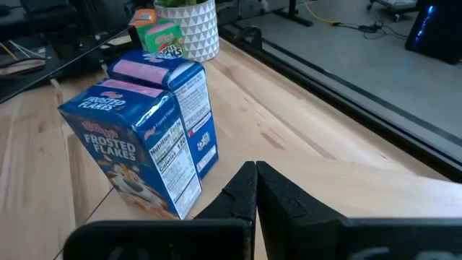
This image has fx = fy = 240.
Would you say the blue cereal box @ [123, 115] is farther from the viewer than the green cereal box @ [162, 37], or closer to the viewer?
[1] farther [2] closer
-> [2]
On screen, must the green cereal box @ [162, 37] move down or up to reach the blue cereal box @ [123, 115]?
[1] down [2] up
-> [1]
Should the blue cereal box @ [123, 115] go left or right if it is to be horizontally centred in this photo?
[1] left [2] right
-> [2]
